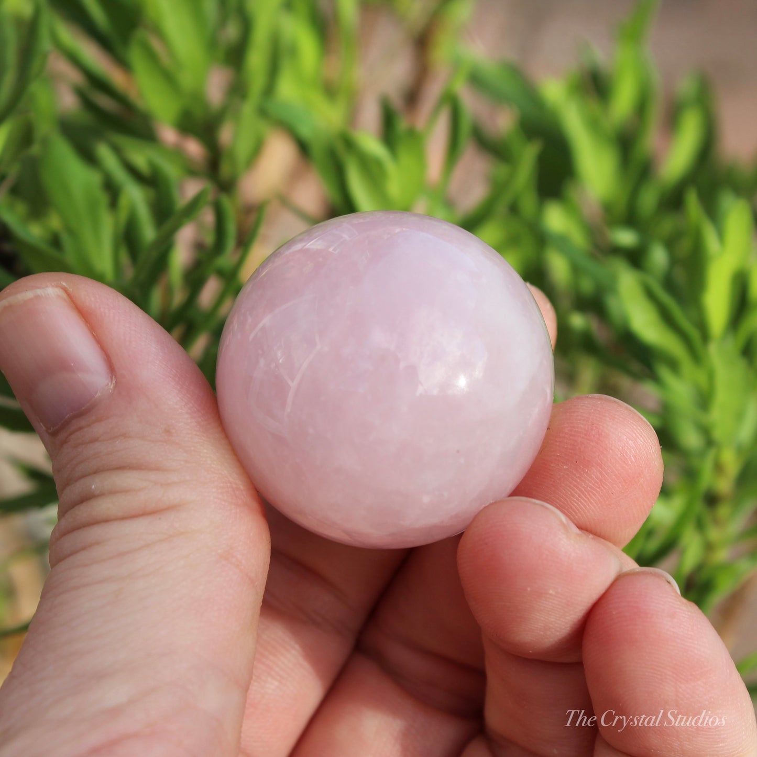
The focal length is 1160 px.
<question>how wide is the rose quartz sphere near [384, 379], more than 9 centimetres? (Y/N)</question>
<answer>N.</answer>
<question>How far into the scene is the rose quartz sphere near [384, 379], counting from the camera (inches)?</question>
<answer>5.6 inches.</answer>
